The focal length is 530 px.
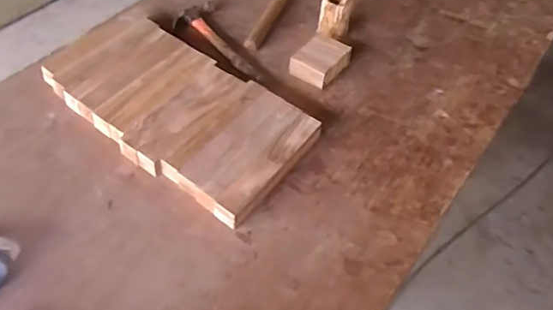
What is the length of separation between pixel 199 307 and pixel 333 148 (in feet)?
1.214

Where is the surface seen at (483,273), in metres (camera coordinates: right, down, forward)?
(0.621, 0.349, 1.689)

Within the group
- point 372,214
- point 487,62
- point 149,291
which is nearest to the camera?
point 149,291

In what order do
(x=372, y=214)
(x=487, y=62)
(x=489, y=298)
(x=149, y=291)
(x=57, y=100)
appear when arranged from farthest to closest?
(x=489, y=298) → (x=487, y=62) → (x=57, y=100) → (x=372, y=214) → (x=149, y=291)

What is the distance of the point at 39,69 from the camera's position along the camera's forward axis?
39.50 inches

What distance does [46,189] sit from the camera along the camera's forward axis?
0.905 meters

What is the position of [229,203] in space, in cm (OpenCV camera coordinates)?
(-7.6, 7.4, 85.0)

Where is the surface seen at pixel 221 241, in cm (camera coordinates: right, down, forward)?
(-8.8, 13.2, 84.9)

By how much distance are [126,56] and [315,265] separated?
1.805ft

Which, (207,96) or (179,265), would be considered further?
(207,96)

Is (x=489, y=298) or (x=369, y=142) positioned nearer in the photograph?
(x=369, y=142)

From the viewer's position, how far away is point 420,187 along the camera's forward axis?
36.53 inches

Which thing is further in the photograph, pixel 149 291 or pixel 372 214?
pixel 372 214

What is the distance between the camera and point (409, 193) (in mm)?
921

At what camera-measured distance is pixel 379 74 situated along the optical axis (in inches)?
43.32

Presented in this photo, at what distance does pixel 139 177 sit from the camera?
92.0 cm

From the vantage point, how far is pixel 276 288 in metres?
0.806

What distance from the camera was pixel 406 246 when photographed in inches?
33.82

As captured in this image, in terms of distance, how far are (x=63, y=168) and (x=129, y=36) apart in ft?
0.999

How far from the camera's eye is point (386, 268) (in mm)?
835

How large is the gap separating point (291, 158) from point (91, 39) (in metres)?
0.488

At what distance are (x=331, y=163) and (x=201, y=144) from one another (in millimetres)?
232

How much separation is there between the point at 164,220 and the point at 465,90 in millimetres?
654
